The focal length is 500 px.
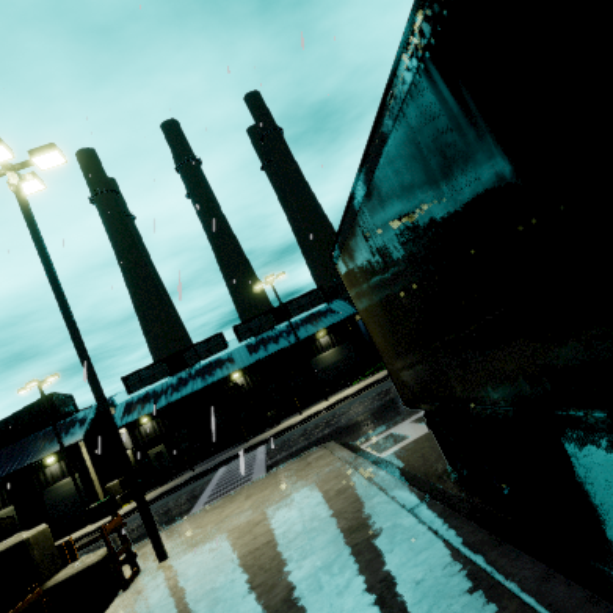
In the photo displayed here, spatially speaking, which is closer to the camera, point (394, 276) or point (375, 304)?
point (394, 276)

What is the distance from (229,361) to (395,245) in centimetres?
4459

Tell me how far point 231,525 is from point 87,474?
3679 cm

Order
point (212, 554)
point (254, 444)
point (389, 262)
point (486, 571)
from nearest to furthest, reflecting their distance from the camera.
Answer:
1. point (486, 571)
2. point (389, 262)
3. point (212, 554)
4. point (254, 444)

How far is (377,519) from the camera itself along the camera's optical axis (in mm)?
6814

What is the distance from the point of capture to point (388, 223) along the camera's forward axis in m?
5.15

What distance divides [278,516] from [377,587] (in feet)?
17.1

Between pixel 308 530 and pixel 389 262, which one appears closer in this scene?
pixel 389 262

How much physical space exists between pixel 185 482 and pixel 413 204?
96.9ft

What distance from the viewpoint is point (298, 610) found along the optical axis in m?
5.42

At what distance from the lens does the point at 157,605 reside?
27.3 ft

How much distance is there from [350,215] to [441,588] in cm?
407

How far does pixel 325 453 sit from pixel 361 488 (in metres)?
5.60

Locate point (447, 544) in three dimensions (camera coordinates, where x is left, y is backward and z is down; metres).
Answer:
(-1.40, -5.03, 2.30)

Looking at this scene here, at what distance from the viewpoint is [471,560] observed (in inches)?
177

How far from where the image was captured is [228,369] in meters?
46.8

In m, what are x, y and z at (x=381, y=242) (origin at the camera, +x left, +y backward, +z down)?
(-0.88, -5.63, -0.75)

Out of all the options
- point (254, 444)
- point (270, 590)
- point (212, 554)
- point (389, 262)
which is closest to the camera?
point (389, 262)

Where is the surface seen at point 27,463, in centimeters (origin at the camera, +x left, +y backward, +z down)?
(1922, -3777, 1067)

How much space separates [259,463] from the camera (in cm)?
2281

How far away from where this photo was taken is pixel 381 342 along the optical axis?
7.92 metres

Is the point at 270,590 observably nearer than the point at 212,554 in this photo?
Yes

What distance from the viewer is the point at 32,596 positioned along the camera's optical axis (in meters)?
7.40
